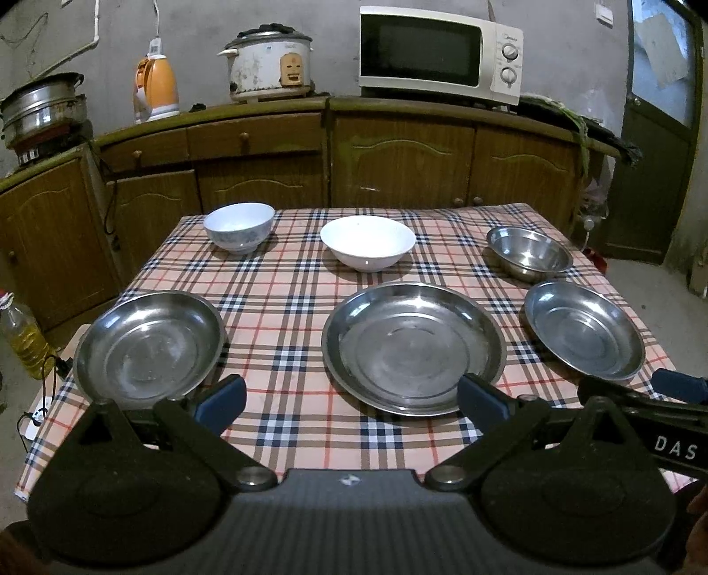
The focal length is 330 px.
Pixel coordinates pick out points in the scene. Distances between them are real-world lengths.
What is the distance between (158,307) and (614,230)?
6.860 ft

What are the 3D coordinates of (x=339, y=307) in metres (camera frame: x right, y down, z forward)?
(-0.016, 0.007, 0.413)

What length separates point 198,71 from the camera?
1001 millimetres

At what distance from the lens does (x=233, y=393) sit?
122 mm

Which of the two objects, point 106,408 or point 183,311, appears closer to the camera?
point 106,408

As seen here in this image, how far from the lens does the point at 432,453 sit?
0.279 metres

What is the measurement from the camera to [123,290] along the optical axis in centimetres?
102.8

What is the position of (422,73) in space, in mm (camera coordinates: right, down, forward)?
(187, -611, 713)

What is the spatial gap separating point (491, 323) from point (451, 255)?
0.730 feet

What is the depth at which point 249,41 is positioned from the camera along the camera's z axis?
70.5cm

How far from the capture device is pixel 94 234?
2.803 feet

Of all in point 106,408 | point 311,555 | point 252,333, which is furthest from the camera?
point 252,333

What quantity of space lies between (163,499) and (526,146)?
0.980m

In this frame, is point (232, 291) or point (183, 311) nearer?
point (183, 311)

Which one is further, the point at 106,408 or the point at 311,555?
the point at 106,408

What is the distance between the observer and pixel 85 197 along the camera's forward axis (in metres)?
0.773

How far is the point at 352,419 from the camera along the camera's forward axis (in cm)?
31.3

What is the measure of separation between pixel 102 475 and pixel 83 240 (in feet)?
3.909

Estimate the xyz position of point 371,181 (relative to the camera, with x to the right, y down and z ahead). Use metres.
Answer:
(0.052, -0.321, 0.833)

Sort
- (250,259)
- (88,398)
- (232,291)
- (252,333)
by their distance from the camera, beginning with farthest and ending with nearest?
(250,259) → (232,291) → (252,333) → (88,398)

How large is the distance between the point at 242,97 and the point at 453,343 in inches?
36.41

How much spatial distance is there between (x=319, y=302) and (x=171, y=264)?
29.8cm

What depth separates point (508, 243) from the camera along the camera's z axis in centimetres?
56.5
